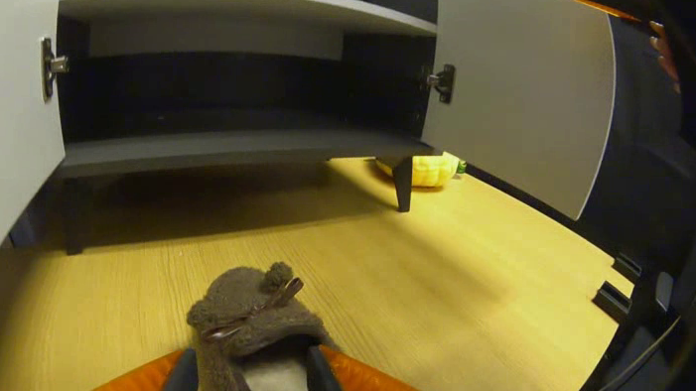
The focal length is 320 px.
- I want to know how far the point at (313, 65) is from the point at (101, 304). Use mm. Roughly is fine.
- 580 mm
- Estimate the distance that separates the point at (332, 42) and the point at (45, 101). Use mm. Roughly is fine.
- 544 mm
- Which lies at the greater depth: the point at (443, 10) or the point at (101, 304)?
- The point at (443, 10)
